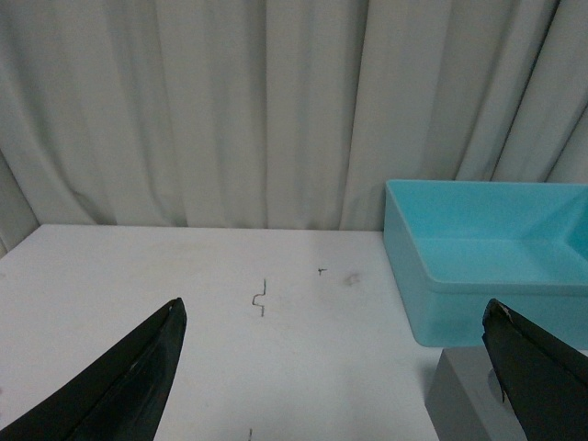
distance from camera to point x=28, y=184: 22 inches
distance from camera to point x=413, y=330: 16 inches
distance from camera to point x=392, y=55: 17 inches
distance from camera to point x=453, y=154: 21 inches
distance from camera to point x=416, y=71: 18 inches
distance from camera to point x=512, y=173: 21 inches
